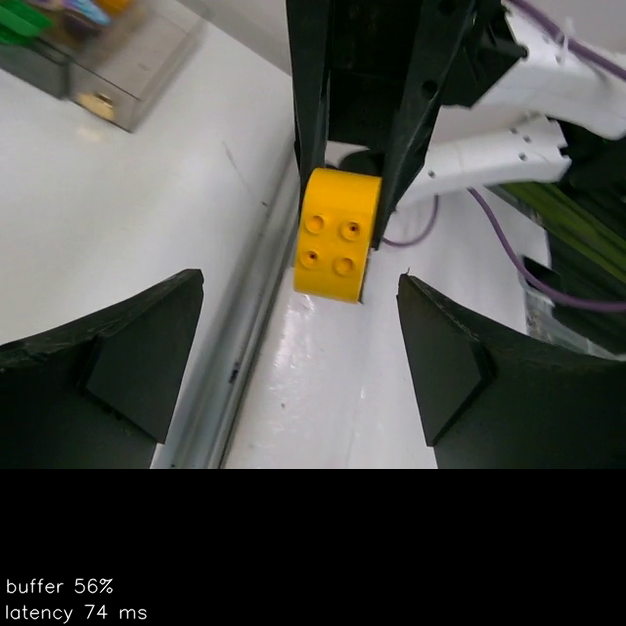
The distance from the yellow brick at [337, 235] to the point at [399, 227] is 20in.
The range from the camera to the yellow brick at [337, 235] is 7in.
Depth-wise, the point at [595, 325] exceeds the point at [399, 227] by 72in.
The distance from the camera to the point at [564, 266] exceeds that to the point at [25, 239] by 88in.
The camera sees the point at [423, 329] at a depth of 4in.
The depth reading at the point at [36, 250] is 15in.
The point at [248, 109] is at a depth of 24in.
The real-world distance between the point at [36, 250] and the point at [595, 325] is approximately 120in.
